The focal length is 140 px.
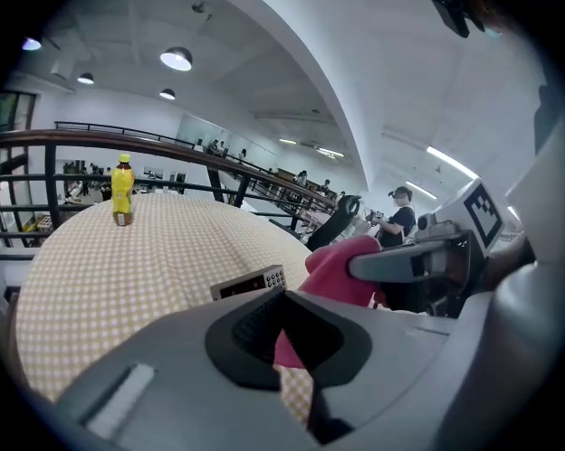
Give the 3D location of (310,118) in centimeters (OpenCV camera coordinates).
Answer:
(105.8, -409.7, 437.7)

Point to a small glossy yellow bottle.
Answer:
[124,190]

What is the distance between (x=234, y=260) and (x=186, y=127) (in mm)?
7329

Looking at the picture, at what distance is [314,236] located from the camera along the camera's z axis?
1301 mm

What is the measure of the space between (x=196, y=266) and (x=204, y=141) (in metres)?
7.56

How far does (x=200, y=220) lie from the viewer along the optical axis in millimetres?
539

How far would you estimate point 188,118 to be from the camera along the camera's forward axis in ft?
14.26

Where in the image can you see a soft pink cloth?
[337, 269]

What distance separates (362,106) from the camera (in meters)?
1.73

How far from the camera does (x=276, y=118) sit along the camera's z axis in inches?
207.73

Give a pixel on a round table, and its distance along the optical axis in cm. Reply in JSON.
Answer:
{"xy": [157, 257], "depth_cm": 28.9}

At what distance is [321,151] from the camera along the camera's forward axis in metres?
6.09

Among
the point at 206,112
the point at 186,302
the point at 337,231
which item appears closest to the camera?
the point at 186,302

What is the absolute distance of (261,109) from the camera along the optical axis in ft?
16.35

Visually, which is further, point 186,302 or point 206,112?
point 206,112

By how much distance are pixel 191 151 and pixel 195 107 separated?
6186 mm

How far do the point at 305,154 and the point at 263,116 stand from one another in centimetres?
288.6

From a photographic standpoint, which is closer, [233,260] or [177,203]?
[233,260]

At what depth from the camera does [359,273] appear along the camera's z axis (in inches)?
5.74

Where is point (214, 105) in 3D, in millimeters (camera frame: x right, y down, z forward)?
(-2899, -5090, 4267)
